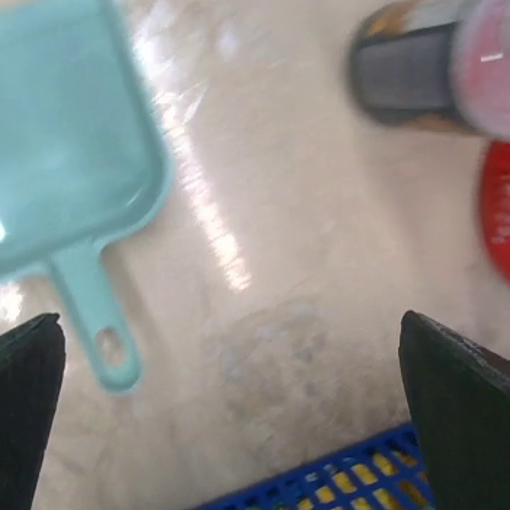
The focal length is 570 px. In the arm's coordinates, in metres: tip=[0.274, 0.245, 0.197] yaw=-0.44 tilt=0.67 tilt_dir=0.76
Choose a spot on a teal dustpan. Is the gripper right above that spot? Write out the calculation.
Teal dustpan: pixel (3, 128)
Going straight down, the gripper lands at: (142, 206)
Error right in the image ≈ -0.071 m
Error up in the image ≈ 0.044 m
Image right, in the arm's axes = (cos(yaw), sin(yaw)) = (cos(-0.44), sin(-0.44)) = (0.905, -0.426)
Image up, in the arm's axes = (-sin(yaw), cos(yaw)) = (0.426, 0.905)
Move = error right × image right + error up × image up = -0.071 × (0.905, -0.426) + 0.044 × (0.426, 0.905) = (-0.046, 0.070) m
Target = tip + move = (0.274, 0.245) + (-0.046, 0.070) = (0.228, 0.315) m
Length of the move = √((-0.046)² + 0.070²) = 0.084 m
Lined up (within 0.02 m)? 0.084 ≥ 0.02, so no
